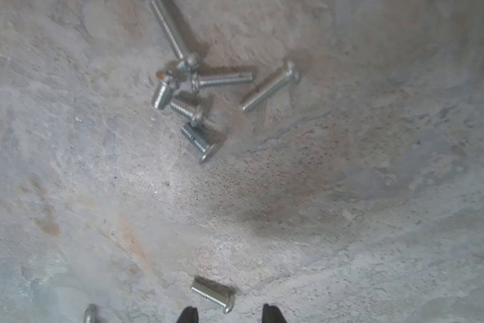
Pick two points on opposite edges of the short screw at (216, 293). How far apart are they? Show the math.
True size: about 2.4 cm
Edges: (194, 278), (233, 305)
Size in pixels = sqrt((233 - 194)^2 + (305 - 278)^2) = 47 px
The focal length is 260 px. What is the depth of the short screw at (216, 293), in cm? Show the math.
Distance from the camera = focal length * true size / size in pixels = 260 * 2.4 / 47 = 13.3 cm
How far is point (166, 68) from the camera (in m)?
0.10
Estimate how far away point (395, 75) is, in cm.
9.5
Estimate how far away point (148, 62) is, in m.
0.10
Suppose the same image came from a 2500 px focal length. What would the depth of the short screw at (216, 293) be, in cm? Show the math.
Distance from the camera = focal length * true size / size in pixels = 2500 * 2.4 / 47 = 127.7 cm
